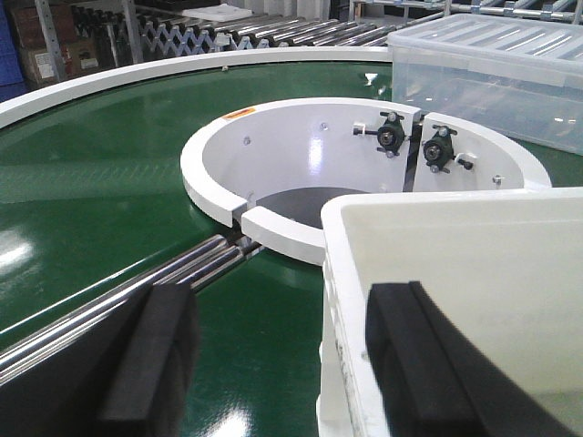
Input: Does pixel (153,25) appear deeper in the image than pixel (364,48)?
A: No
B: Yes
Output: B
Input: What's the camera depth reading for pixel (205,42)?
A: 449 cm
B: 233 cm
Output: B
Input: If I drew a straight line from pixel (364,48) to pixel (153,25), how long would it be?
A: 148 cm
B: 424 cm
C: 251 cm
D: 716 cm
Output: A
Input: How far does the camera sit from pixel (359,147)?
A: 72 cm
B: 110 cm
Output: B
